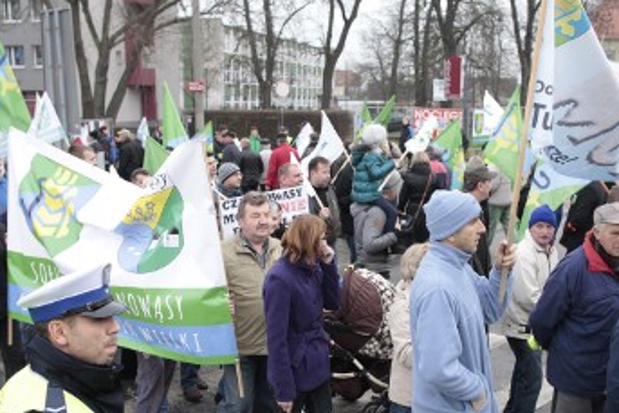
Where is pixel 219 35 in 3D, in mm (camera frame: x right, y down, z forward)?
(-5981, -11343, 50622)

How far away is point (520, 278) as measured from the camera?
17.6 ft

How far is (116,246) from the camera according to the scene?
195 inches

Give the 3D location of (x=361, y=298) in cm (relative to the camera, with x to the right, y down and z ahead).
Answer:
(41, 73, 573)

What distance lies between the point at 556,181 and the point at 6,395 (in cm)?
408

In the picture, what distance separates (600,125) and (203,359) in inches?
106

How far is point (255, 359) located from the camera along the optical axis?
494 cm

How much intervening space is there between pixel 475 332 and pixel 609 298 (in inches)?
45.0

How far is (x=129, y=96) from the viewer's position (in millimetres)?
56478

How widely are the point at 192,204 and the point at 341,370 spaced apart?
208 cm

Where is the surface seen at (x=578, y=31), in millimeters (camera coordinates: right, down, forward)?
(1416, -916, 3910)

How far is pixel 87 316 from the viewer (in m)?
2.22

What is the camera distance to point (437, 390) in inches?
129

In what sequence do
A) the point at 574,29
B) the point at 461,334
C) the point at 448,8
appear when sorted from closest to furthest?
the point at 461,334 < the point at 574,29 < the point at 448,8

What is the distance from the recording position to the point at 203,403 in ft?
21.4

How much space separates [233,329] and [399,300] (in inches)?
42.3

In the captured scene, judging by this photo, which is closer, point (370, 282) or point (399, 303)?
point (399, 303)

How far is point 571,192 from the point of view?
16.7 ft

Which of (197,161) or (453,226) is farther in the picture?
(197,161)

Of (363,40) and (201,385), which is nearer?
(201,385)

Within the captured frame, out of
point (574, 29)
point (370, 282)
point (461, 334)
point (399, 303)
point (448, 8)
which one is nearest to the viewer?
point (461, 334)

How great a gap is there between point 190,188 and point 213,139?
15427 mm

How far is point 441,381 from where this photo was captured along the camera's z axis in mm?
3182
